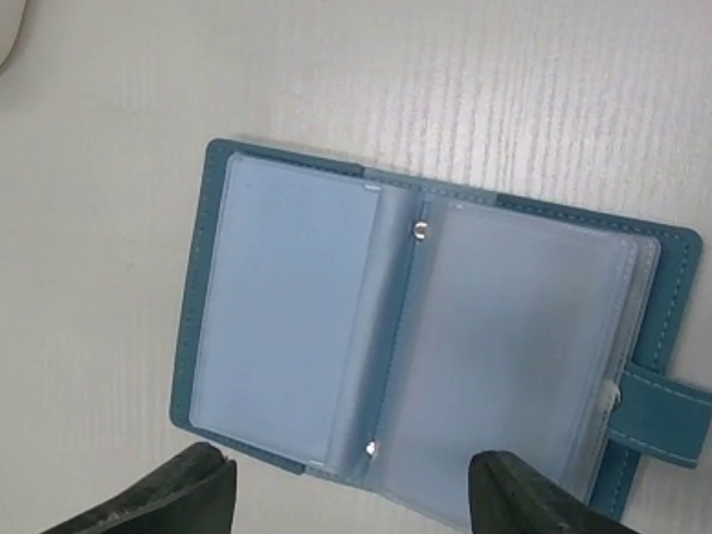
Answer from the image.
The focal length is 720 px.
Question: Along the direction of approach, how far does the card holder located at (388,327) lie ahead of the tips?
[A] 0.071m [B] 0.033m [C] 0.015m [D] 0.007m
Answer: [A]

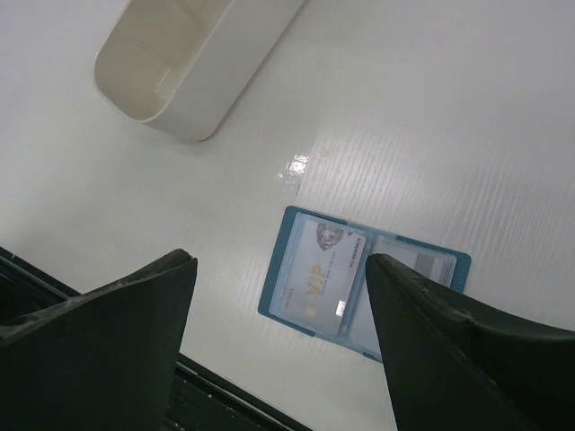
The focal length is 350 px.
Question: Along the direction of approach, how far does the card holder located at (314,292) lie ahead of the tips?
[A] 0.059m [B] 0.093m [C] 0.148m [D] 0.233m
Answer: [A]

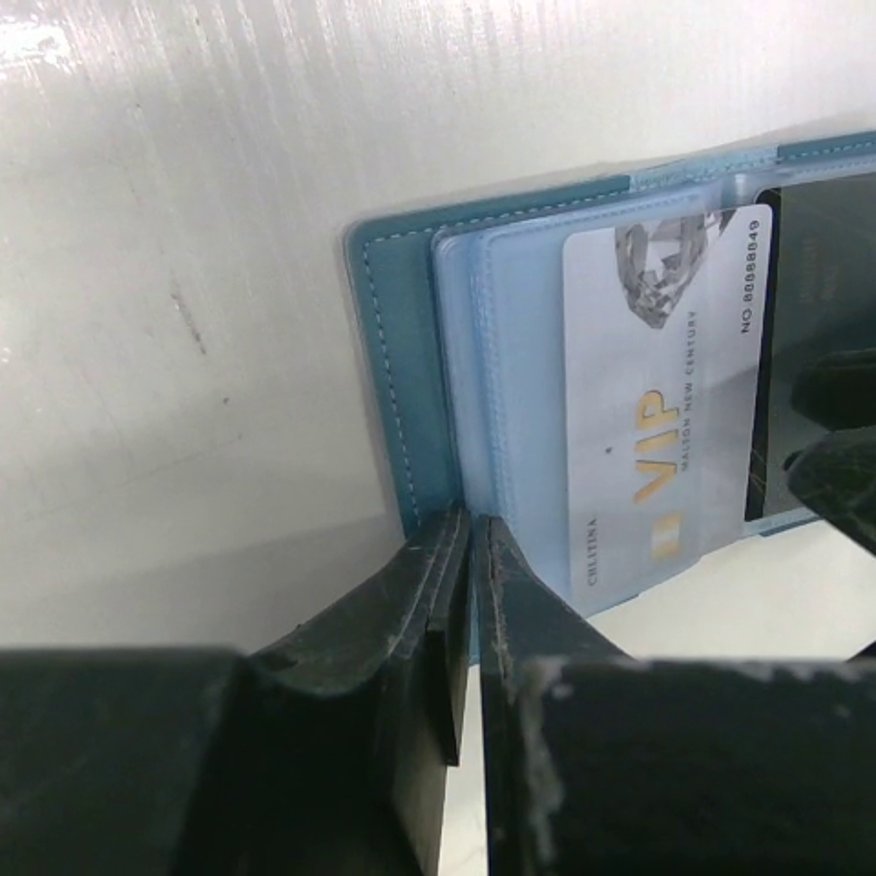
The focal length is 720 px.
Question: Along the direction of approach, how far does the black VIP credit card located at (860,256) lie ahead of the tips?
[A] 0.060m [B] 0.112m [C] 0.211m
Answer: [A]

